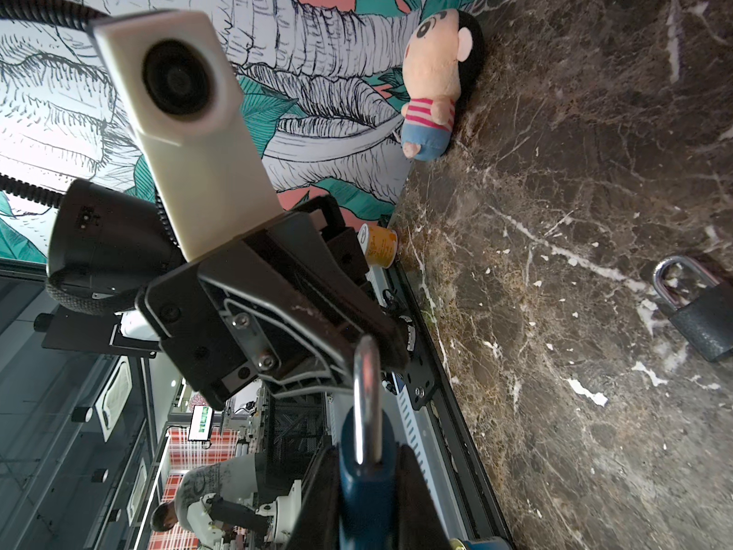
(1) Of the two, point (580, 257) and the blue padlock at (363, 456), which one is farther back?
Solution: Point (580, 257)
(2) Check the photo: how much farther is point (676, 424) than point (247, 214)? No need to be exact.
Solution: About 0.05 metres
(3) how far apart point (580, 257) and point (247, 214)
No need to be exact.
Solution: About 0.26 metres
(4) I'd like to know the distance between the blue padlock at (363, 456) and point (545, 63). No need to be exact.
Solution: About 0.40 metres
